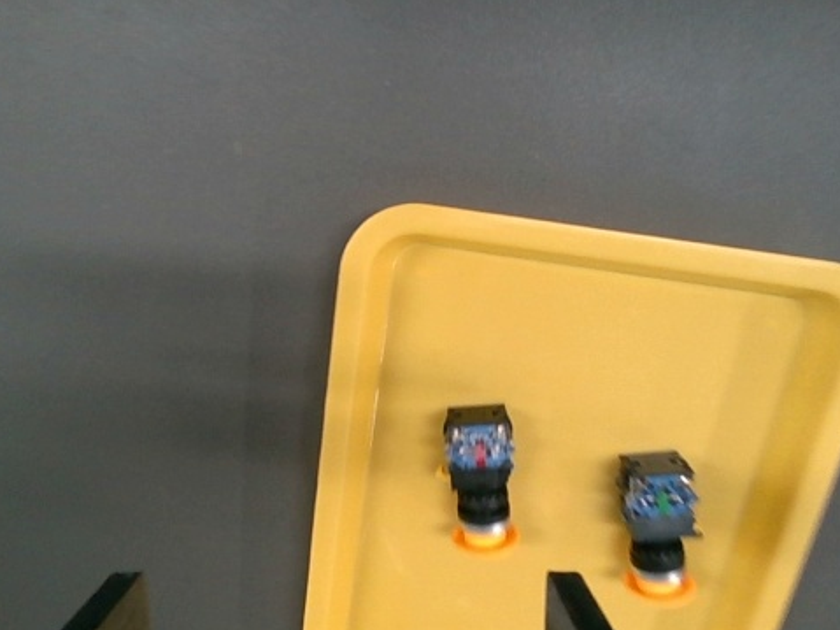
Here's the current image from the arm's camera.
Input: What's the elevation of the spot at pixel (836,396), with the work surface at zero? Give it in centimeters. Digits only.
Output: 2.8
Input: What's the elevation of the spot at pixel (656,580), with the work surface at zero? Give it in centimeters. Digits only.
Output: 3.1
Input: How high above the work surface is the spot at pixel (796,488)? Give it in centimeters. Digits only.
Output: 2.5
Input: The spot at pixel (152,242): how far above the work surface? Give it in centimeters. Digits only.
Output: 0.0
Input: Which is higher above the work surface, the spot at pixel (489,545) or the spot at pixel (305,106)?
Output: spot at pixel (489,545)
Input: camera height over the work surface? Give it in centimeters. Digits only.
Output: 36.0
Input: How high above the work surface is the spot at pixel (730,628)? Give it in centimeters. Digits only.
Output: 1.6
